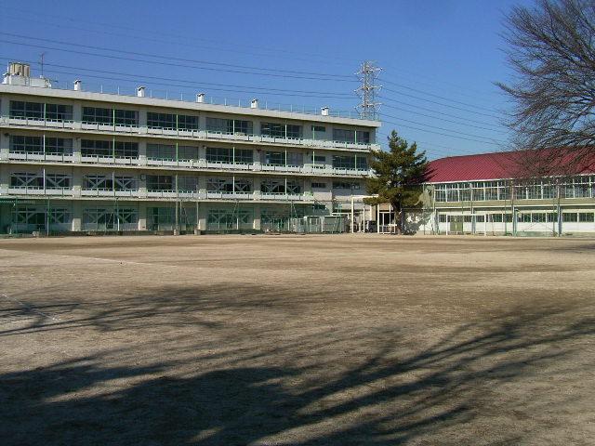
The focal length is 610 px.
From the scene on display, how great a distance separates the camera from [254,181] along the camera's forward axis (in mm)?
78625

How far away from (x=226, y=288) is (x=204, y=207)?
62.2m

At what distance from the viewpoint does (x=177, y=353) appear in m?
7.14

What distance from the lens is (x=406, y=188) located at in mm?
72250

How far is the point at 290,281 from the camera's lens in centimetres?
1569

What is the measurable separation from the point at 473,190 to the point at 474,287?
55874 millimetres

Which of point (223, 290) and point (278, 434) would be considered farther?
point (223, 290)

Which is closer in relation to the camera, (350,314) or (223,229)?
(350,314)

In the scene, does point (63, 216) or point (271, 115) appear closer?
point (63, 216)

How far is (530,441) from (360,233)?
2823 inches

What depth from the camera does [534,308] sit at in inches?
424

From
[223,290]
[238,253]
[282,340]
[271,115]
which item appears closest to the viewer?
[282,340]

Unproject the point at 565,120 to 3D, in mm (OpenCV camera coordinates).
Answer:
(10935, -4188, 24891)

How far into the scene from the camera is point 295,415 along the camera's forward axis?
4.93m

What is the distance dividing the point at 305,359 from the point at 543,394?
8.30 ft

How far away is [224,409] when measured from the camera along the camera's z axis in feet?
16.7

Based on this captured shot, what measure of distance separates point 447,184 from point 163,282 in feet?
197

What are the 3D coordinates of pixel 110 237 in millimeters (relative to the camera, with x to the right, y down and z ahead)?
(-19044, 1465, 62062)

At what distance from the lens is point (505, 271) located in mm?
18578

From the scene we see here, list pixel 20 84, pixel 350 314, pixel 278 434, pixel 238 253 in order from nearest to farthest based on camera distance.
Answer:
pixel 278 434 < pixel 350 314 < pixel 238 253 < pixel 20 84

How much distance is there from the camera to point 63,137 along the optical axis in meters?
65.9

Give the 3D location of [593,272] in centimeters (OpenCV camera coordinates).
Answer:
(884, 148, 1822)

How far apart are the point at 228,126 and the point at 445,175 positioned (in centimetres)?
2774
